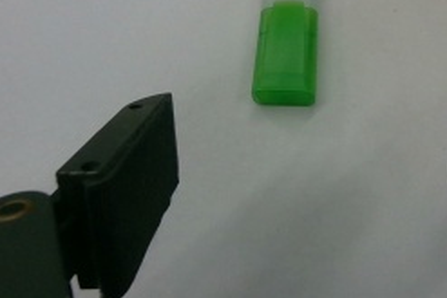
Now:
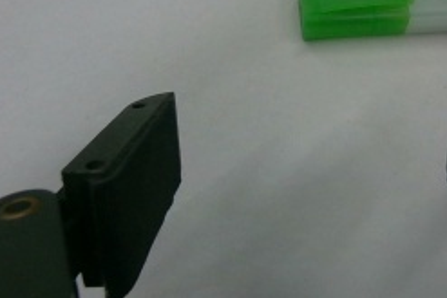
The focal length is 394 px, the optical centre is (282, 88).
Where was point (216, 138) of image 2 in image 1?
[210, 217]
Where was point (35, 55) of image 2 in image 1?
[31, 140]
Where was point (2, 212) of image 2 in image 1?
on the gripper
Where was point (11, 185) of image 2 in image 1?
hidden
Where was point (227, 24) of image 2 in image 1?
[217, 94]
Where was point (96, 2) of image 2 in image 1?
[90, 81]
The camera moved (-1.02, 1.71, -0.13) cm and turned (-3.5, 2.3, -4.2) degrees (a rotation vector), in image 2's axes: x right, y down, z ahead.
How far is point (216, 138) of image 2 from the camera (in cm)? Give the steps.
In image 1: (210, 217)
Lens distortion: small
With the camera's turn undone = (210, 217) rotated by (3.5, -2.3, 4.2) degrees = (187, 186)
Disparity in y = 186 - 138 = 48 px
Pixels from centre = 186 - 88 = 98 px
Depth = (focal length * move down - pixels from centre * move ahead) / disparity = (394 * 1.71 - 98 * (-0.13)) / 48 = (673.74 - (-12.74)) / 48 = 686.48 / 48 = 14.3 cm
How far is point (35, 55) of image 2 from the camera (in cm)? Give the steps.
In image 1: (31, 140)
Lens distortion: small
With the camera's turn undone = (31, 140) rotated by (3.5, -2.3, 4.2) degrees = (7, 97)
Disparity in y = 97 - 55 = 42 px
Pixels from centre = 97 - 88 = 9 px
Depth = (focal length * move down - pixels from centre * move ahead) / disparity = (394 * 1.71 - 9 * (-0.13)) / 42 = (673.74 - (-1.17)) / 42 = 674.91 / 42 = 16.1 cm
